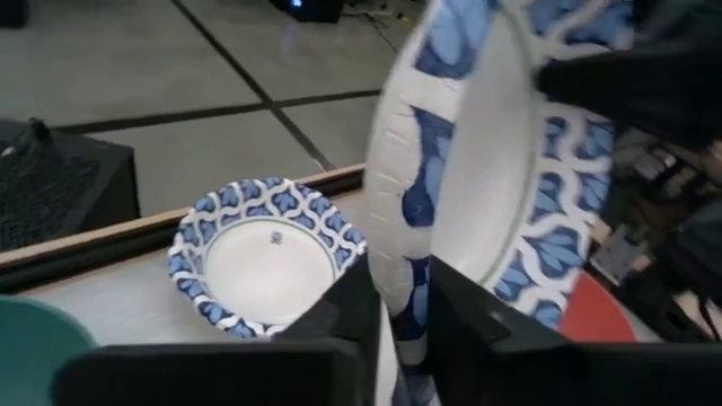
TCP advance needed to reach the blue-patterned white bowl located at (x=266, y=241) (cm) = 27.9
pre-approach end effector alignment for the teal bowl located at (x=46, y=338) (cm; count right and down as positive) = [-22.3, 11.1]
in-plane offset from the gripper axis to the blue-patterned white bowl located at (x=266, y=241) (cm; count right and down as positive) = [-12.1, 12.5]
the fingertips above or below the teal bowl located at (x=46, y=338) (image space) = above
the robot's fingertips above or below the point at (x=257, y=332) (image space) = above
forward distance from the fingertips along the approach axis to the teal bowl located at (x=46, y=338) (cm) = 9.9
